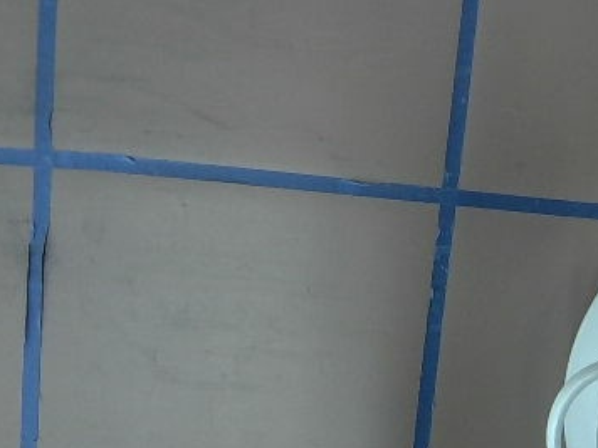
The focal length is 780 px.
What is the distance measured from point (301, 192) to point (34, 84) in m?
0.165

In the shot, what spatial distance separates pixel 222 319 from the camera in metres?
0.482

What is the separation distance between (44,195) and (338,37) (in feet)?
0.646

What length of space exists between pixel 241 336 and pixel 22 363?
133 millimetres

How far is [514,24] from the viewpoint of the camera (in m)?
0.450

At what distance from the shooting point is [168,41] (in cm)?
46.8

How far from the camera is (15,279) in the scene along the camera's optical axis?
489 mm

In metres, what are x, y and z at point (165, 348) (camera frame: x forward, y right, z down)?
(0.486, -0.081, 0.076)

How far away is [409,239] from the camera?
46.8cm

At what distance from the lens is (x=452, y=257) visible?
467mm

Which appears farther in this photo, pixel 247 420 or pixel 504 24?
pixel 247 420

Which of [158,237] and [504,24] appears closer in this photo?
[504,24]

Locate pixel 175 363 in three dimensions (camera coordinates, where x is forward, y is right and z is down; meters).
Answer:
(0.487, -0.075, 0.086)

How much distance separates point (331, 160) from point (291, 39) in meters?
0.074

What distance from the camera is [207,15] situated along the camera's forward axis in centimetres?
46.5

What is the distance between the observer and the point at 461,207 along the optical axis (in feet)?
1.520

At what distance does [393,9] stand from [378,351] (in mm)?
206

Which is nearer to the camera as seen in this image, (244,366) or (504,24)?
(504,24)

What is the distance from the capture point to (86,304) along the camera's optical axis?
48.8cm

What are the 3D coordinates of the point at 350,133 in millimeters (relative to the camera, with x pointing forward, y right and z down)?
(465, 31, -54)

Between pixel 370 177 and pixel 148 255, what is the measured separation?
0.463ft
